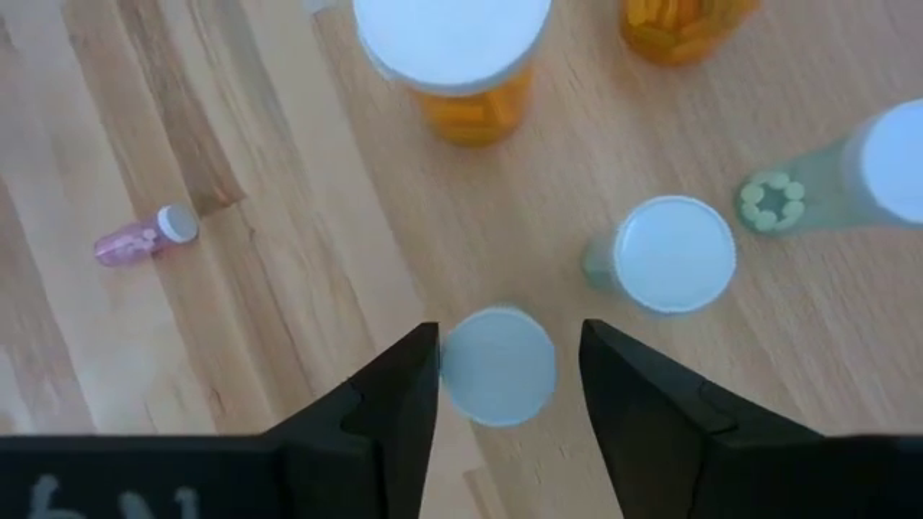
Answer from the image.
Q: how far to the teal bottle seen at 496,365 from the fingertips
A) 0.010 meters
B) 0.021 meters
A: A
